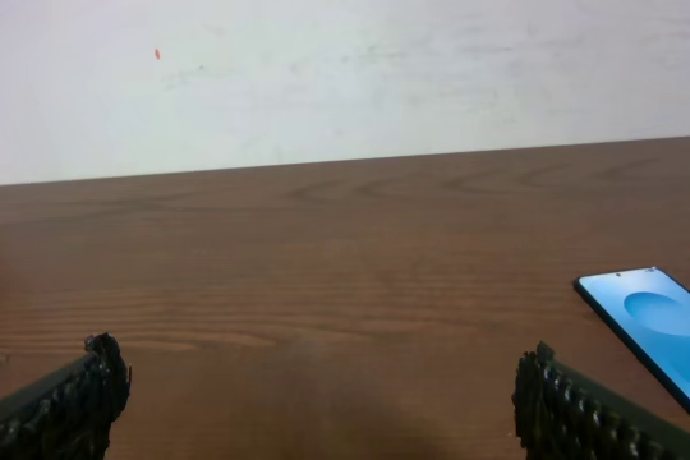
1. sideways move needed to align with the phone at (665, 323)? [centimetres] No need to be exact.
26 centimetres to the right
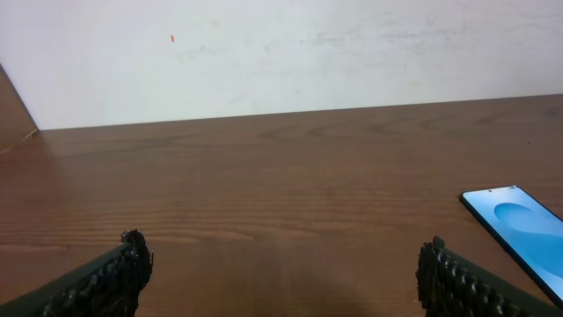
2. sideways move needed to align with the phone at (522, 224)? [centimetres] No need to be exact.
26 centimetres to the right
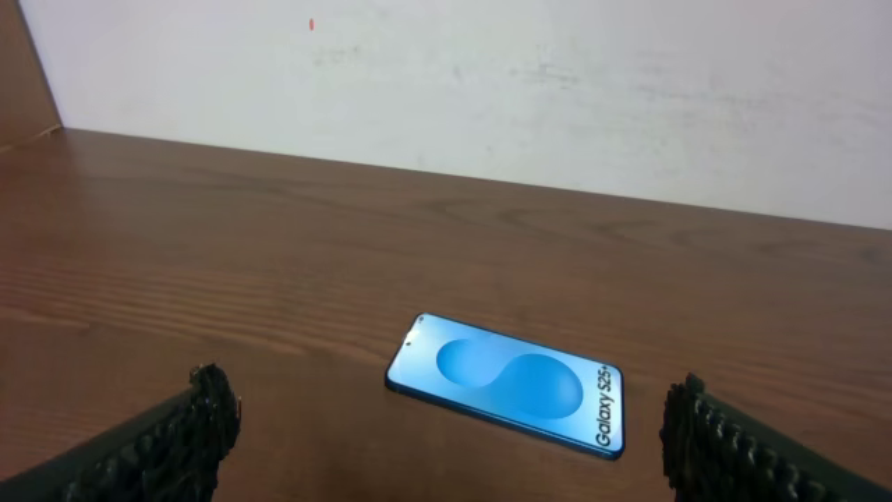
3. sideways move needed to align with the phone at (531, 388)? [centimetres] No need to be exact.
6 centimetres to the right
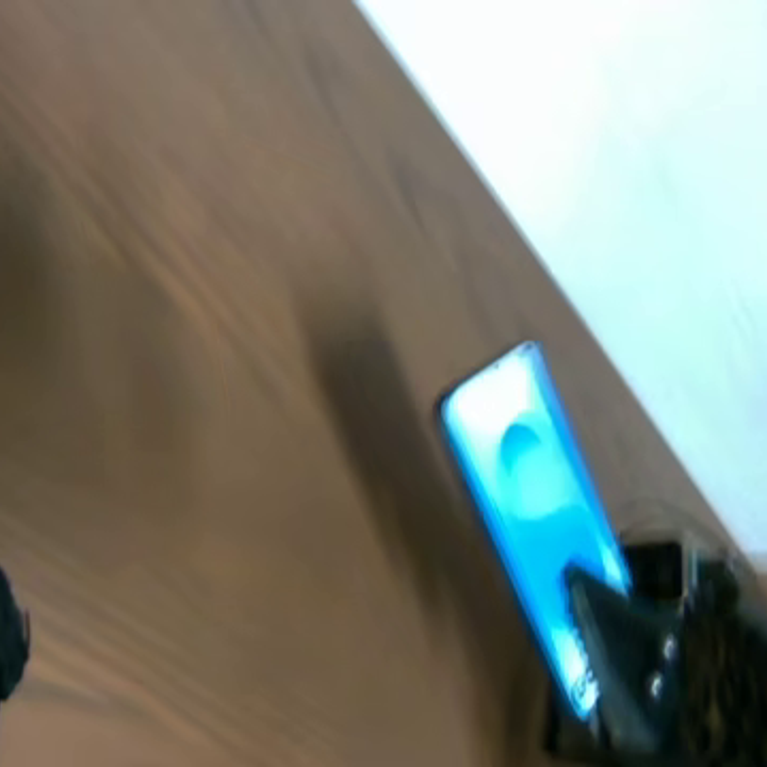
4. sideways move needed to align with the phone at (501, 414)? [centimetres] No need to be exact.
7 centimetres to the right
